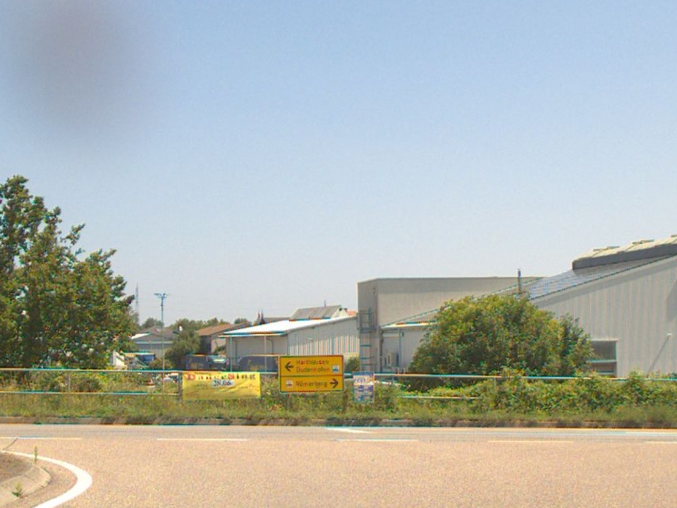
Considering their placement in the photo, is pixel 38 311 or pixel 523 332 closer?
pixel 38 311

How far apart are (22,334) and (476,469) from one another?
2758 centimetres

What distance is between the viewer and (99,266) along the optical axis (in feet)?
133

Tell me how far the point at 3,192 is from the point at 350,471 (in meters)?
25.1

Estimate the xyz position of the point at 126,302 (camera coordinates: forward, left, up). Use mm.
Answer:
(40626, 6470, -1422)

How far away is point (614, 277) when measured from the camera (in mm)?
74152

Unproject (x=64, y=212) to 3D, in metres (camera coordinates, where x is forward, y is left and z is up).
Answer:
(40.99, 8.41, 1.22)

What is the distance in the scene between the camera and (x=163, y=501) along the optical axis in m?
12.6

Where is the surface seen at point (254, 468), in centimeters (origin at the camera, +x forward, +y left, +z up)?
(1653, 104, -255)

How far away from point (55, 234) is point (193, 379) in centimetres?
674

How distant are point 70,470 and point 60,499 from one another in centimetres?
322

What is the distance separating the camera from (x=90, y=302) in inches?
1559

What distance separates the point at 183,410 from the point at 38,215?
8.31m

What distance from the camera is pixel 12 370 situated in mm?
35641

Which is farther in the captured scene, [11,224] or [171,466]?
[11,224]

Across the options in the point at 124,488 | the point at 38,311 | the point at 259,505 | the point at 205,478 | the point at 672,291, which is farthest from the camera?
the point at 672,291

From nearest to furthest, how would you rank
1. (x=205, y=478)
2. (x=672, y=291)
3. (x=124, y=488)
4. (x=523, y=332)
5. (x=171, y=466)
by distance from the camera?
(x=124, y=488)
(x=205, y=478)
(x=171, y=466)
(x=523, y=332)
(x=672, y=291)

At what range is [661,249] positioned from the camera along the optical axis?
257 feet

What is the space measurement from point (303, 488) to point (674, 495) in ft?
12.5

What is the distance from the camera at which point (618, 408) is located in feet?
119

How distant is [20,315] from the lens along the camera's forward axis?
37.3 metres

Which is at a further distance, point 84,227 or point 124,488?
point 84,227

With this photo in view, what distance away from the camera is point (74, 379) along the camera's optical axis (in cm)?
3706
